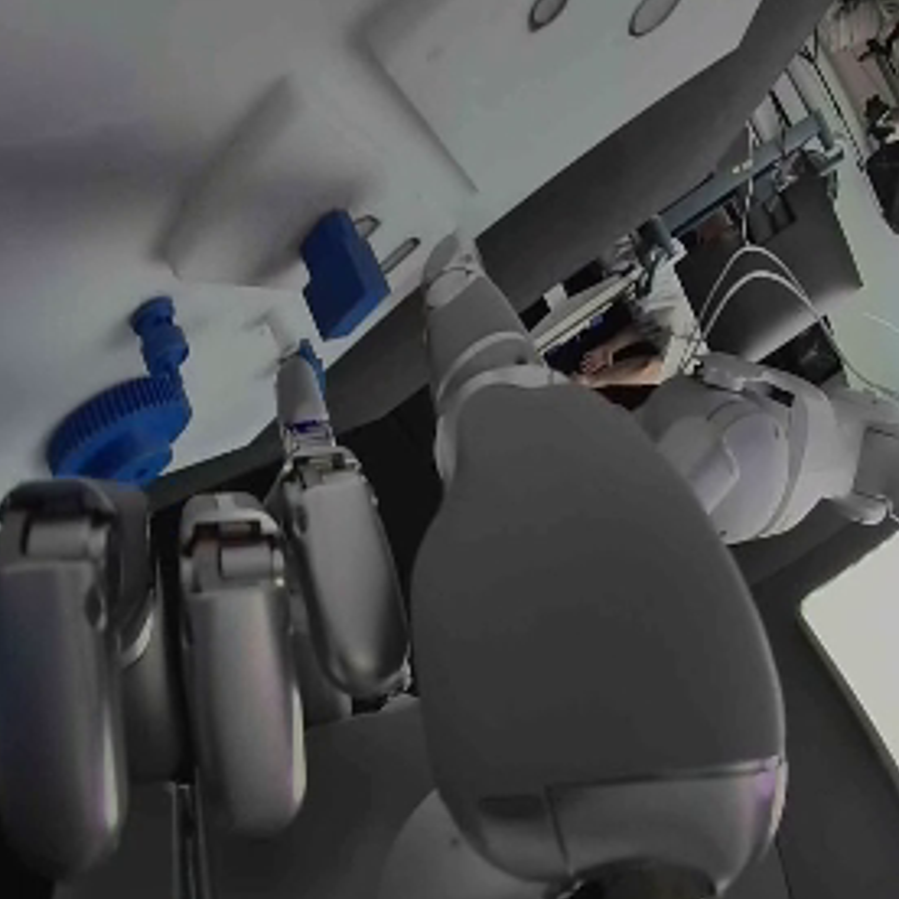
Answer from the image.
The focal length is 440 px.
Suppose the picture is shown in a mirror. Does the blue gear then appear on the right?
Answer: yes
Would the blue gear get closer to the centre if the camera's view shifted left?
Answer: yes
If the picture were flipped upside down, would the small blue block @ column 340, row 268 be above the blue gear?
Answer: no
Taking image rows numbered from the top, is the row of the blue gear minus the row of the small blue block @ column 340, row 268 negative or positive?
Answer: positive
